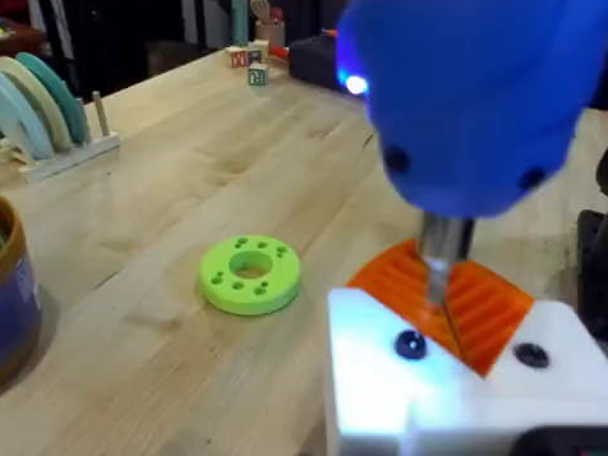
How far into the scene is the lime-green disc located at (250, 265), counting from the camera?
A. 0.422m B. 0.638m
A
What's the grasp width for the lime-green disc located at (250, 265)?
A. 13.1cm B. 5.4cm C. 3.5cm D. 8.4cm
D
